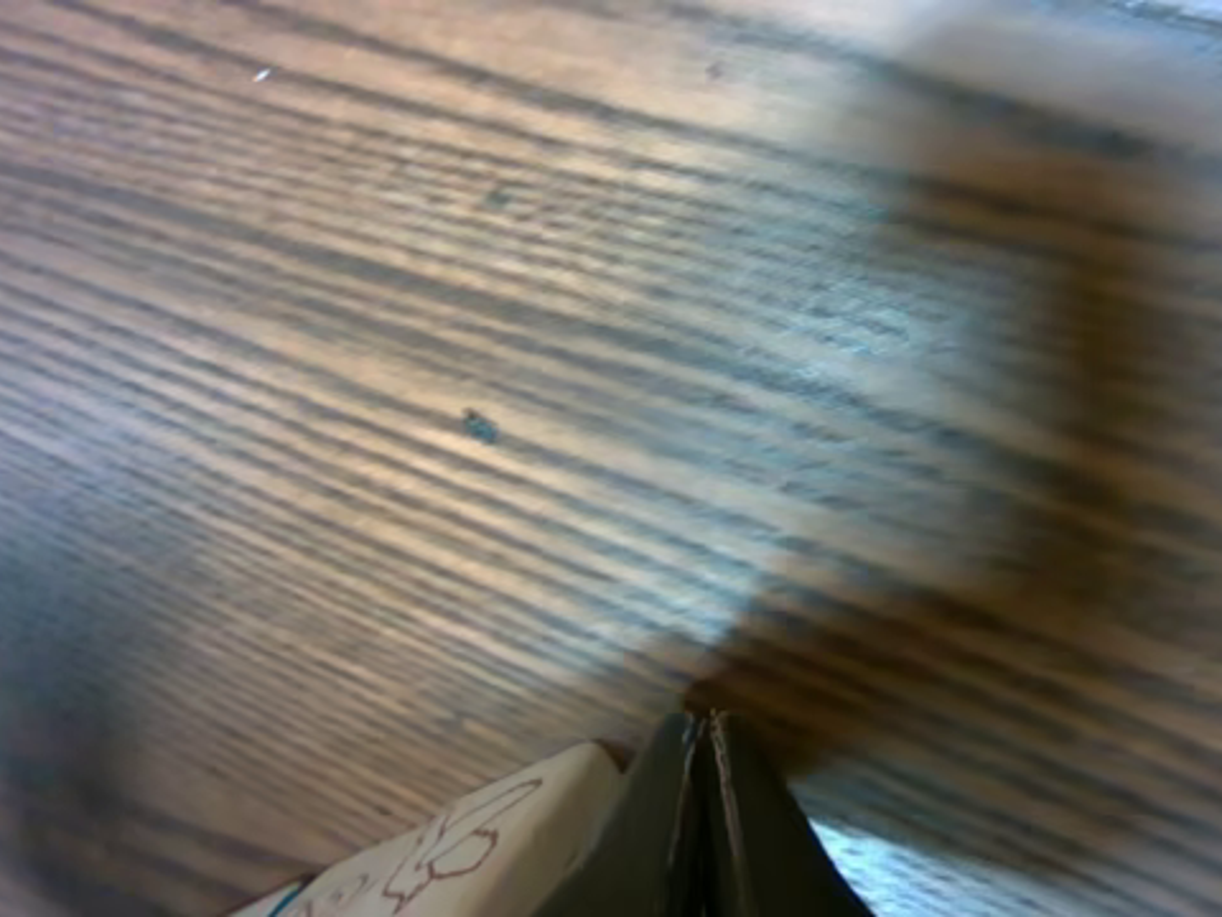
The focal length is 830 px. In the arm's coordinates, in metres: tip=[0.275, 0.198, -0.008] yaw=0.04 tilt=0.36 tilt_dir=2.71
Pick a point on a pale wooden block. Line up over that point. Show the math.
Pale wooden block: pixel (487, 857)
Going straight down, the gripper lands at: (705, 741)
Gap right in the picture ≈ -0.020 m
Gap up in the picture ≈ -0.009 m
Picture right, in the arm's axes = (cos(yaw), sin(yaw)) = (cos(0.04), sin(0.04)) = (0.999, 0.040)
Picture up, in the arm's axes = (-sin(yaw), cos(yaw)) = (-0.040, 0.999)
Move = gap right * picture right + gap up * picture up = -0.020 * (0.999, 0.040) + (-0.009) * (-0.040, 0.999) = (-0.020, -0.010) m
New position = tip + move = (0.275, 0.198) + (-0.020, -0.010) = (0.255, 0.188) m
Length of the move = sqrt((-0.020)^2 + (-0.010)^2) = 0.022 m
Lined up to begin with (within 0.02 m)? 0.022 >= 0.02, so no
